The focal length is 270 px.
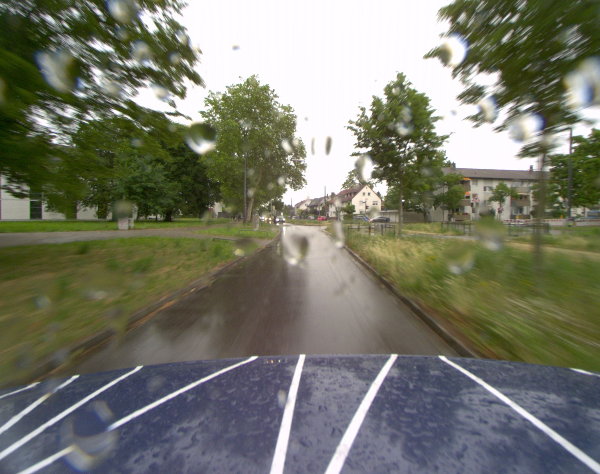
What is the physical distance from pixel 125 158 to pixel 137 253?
29322 millimetres

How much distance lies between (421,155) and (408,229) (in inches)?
747

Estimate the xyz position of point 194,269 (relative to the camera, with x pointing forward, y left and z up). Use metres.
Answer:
(7.81, 2.99, -0.90)

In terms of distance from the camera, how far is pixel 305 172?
136ft

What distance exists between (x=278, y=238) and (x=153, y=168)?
870 inches

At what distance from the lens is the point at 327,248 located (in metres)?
13.7

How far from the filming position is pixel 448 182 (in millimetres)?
45227

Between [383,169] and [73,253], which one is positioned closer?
[73,253]

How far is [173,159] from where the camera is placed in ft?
108

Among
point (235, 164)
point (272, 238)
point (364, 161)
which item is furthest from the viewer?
point (235, 164)

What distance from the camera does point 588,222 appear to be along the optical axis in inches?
1427

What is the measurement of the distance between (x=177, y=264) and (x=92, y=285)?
289 cm

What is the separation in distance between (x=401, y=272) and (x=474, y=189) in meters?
56.9

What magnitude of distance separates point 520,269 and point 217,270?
24.3 feet

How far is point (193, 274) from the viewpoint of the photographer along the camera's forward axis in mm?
7413

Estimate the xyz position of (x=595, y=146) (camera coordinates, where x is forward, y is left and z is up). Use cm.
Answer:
(2188, -2459, 753)

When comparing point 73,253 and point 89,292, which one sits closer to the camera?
point 89,292

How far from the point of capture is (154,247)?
11.0m

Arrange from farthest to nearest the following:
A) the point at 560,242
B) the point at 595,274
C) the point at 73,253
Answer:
1. the point at 560,242
2. the point at 73,253
3. the point at 595,274

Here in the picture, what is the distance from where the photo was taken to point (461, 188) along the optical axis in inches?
1671

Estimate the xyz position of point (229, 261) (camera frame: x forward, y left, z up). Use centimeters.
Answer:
(961, 248, -82)

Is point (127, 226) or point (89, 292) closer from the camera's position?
point (89, 292)

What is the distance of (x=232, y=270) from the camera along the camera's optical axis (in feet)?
29.0
